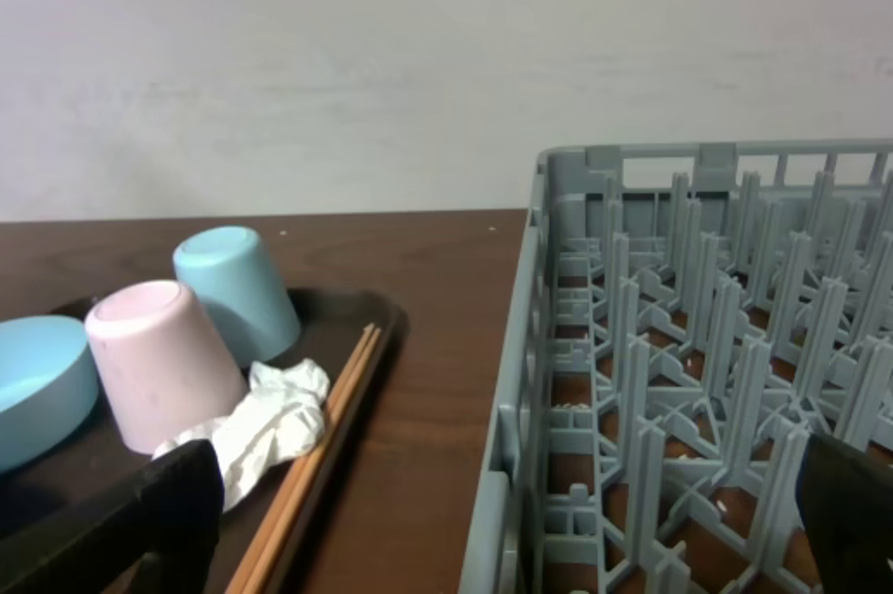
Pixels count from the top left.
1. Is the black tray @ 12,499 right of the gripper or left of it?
left
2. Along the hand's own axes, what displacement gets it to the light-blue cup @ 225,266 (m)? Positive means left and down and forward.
[0.191, 0.072, 0.264]
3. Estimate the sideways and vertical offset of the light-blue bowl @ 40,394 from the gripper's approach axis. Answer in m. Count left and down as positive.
[0.267, 0.117]
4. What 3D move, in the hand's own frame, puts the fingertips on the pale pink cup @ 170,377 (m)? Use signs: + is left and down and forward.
[0.195, 0.109, 0.190]
